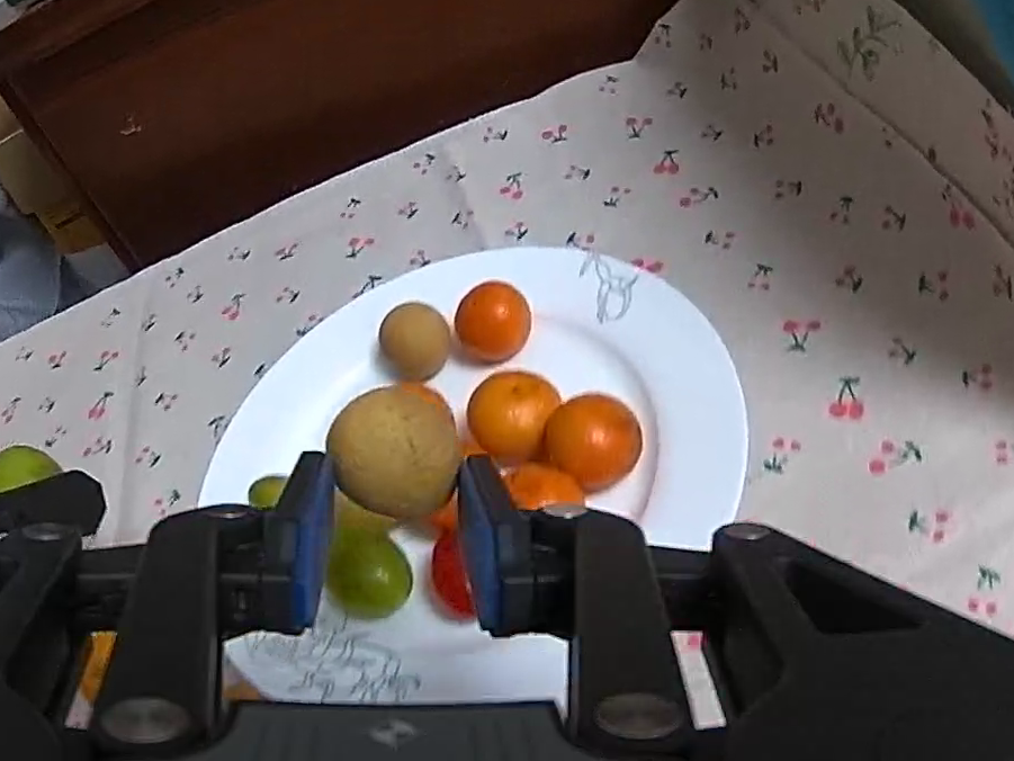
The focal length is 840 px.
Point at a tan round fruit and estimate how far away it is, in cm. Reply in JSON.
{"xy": [392, 441], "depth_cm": 14.6}
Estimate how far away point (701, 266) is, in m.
0.32
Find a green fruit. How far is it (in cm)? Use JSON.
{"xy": [367, 569], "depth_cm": 25.3}
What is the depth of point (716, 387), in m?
0.26
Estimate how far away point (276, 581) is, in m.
0.10
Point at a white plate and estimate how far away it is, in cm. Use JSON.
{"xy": [611, 329], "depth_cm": 30.4}
